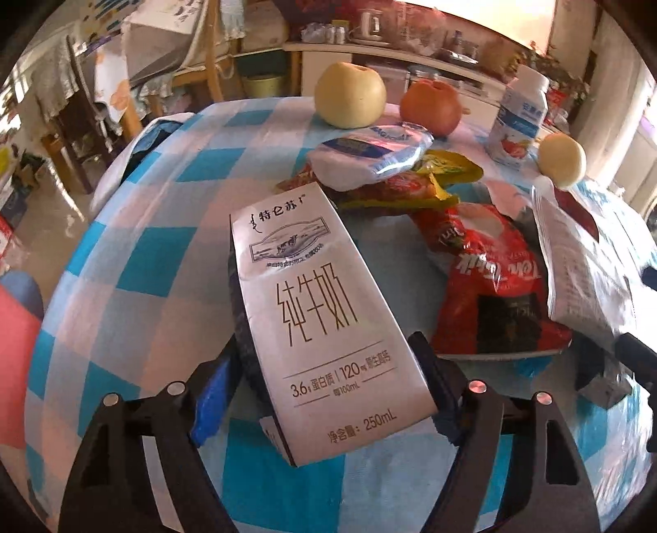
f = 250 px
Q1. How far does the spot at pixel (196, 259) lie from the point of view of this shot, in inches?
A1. Close to 5.8 inches.

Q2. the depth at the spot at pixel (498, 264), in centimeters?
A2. About 10.9 centimeters.

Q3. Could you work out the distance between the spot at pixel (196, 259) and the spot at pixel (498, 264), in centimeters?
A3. Just about 17.8 centimeters.

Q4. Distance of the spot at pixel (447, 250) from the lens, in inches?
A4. Somewhere near 4.8 inches.

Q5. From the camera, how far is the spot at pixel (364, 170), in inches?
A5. Its depth is about 4.9 inches.

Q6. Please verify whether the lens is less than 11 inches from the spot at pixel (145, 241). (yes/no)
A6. Yes

